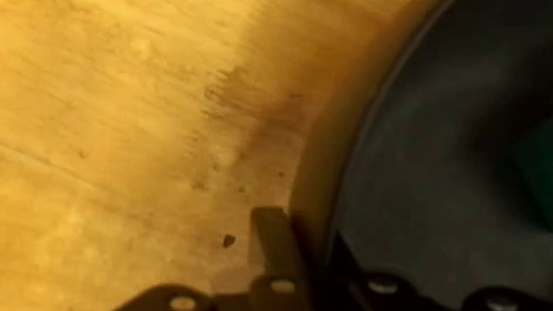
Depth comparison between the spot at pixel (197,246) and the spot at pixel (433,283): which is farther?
The spot at pixel (197,246)
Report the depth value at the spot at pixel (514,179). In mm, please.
Approximately 231 mm
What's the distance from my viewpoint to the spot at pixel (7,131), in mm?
Approximately 306 mm
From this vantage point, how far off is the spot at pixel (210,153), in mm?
Approximately 315 mm
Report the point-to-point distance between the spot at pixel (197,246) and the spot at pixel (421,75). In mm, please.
Approximately 154 mm
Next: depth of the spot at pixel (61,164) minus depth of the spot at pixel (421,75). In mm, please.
Approximately 104 mm
